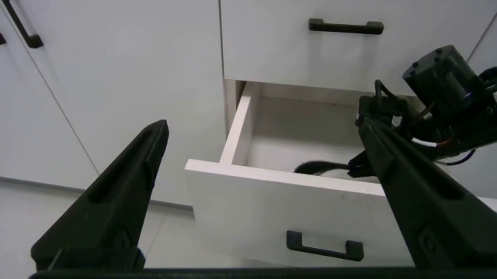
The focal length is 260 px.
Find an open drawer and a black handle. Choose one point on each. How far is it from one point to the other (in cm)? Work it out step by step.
Open drawer: pixel (311, 225), depth ≈ 33.3 cm
Black handle: pixel (346, 28), depth ≈ 35.2 cm
Offset across the image ≈ 27.1 cm
Depth offset = 35.2 - 33.3 = 1.9 cm
Total distance = √(offset across the image² + depth offset²) = √(27.1² + 1.9²) = 27.2 cm
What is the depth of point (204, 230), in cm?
37.9
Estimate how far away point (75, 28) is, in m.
0.436
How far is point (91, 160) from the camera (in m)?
0.662
